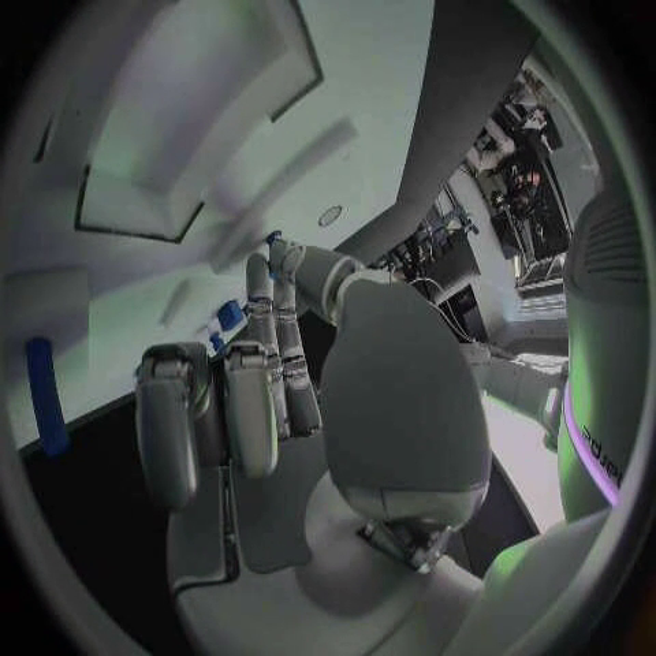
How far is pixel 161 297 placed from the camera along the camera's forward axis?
94mm

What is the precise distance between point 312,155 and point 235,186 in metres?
0.041

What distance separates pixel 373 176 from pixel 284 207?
84 mm

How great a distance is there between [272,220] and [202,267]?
0.052 meters

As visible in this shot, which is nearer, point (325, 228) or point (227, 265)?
point (227, 265)

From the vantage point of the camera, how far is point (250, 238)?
0.356 feet

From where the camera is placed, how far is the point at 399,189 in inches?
7.39

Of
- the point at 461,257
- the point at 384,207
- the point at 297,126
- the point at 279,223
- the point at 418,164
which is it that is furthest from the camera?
the point at 461,257

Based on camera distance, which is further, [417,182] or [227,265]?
[417,182]

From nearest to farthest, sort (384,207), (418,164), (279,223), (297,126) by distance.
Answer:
(297,126), (279,223), (418,164), (384,207)

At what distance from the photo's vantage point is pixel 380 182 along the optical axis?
14.5cm

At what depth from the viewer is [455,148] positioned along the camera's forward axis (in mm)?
147

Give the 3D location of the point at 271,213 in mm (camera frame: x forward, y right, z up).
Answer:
(98, -30, 54)

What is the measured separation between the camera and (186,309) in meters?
0.128

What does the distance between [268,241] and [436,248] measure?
1566 mm

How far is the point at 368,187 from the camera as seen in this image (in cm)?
14.2

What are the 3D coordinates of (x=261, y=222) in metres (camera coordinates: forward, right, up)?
(0.100, -0.037, 0.051)

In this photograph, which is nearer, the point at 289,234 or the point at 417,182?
the point at 289,234

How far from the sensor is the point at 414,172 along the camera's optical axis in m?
0.167

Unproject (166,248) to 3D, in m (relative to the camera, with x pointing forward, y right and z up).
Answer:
(0.069, -0.079, 0.032)

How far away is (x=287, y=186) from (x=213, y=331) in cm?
17.5

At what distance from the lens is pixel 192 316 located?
14.2 centimetres

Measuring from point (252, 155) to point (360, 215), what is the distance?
0.149 metres
